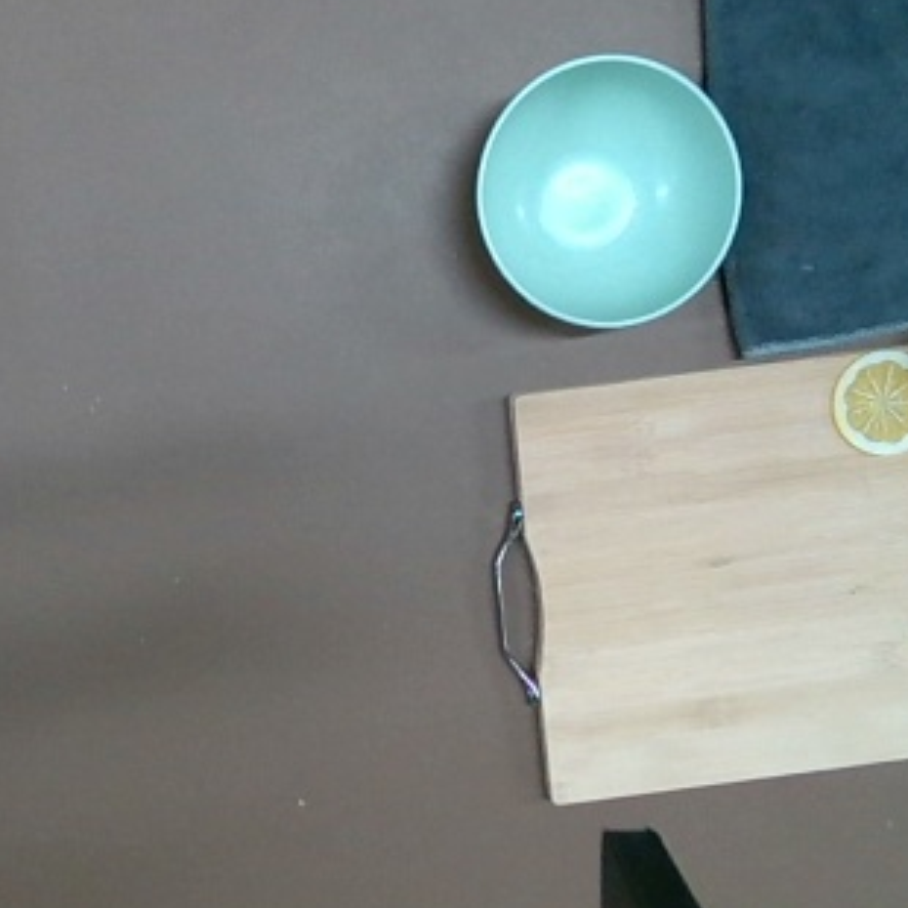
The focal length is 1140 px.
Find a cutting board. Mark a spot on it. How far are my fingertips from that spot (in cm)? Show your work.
Where the fingertips would meet: at (271, 850), depth ~ 16.4 cm
Cutting board: at (745, 572), depth ~ 62.7 cm
Forward = object depth - fingertip depth = 62.7 - 16.4 = 46.3 cm
Right of the fingertips ~ 23.2 cm
Down from the fingertips ~ 1.5 cm
Distance = sqrt(forward**2 + right**2 + down**2) = sqrt(46.3**2 + 23.2**2 + 1.5**2) = 51.8 cm
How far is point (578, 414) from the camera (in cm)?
61.3
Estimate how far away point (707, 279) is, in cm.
61.9
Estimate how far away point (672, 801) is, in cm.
65.0
